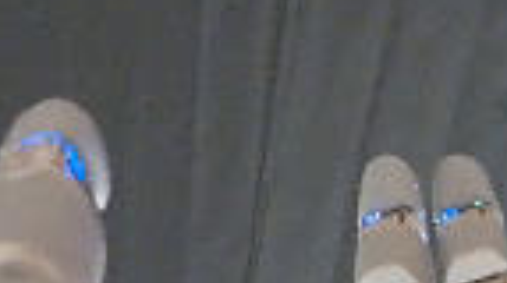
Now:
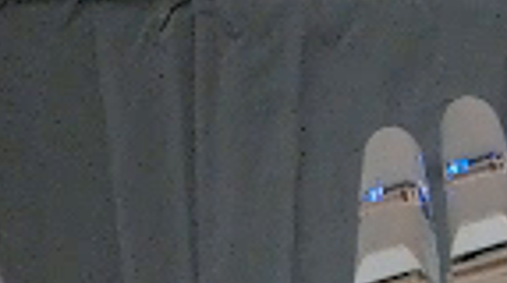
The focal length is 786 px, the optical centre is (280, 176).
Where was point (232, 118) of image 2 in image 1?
[324, 7]
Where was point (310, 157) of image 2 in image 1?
[394, 60]
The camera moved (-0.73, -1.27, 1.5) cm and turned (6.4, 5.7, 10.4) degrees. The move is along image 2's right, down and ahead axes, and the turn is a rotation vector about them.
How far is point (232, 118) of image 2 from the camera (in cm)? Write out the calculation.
Match in image 1: (324, 7)
Lens distortion: small, but non-square pixels can throw off triangulation
Depth: about 78.9 cm
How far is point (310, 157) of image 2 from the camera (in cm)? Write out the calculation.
Match in image 1: (394, 60)
Lens distortion: small, but non-square pixels can throw off triangulation
Depth: about 79.1 cm
